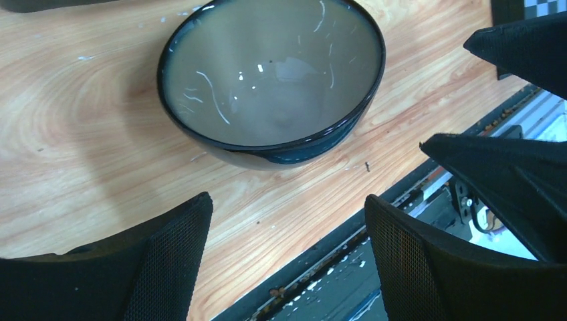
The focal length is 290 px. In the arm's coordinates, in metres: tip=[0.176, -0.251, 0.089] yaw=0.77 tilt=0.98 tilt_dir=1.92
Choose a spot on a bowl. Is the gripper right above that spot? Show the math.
Bowl: at (270, 68)
Spot straight below the gripper: (232, 185)
Offset right in the image: about 0.014 m
Offset up in the image: about 0.082 m
Image right, in the arm's axes = (cos(yaw), sin(yaw)) = (cos(0.77), sin(0.77)) = (0.718, 0.696)
Image up, in the arm's axes = (-sin(yaw), cos(yaw)) = (-0.696, 0.718)
Move = offset right * image right + offset up * image up = 0.014 * (0.718, 0.696) + 0.082 * (-0.696, 0.718) = (-0.047, 0.069) m
Goal = tip + move = (0.176, -0.251) + (-0.047, 0.069) = (0.129, -0.182) m
Length of the move = sqrt((-0.047)^2 + 0.069^2) = 0.083 m
Lined up (within 0.02 m)? 0.083 >= 0.02, so no
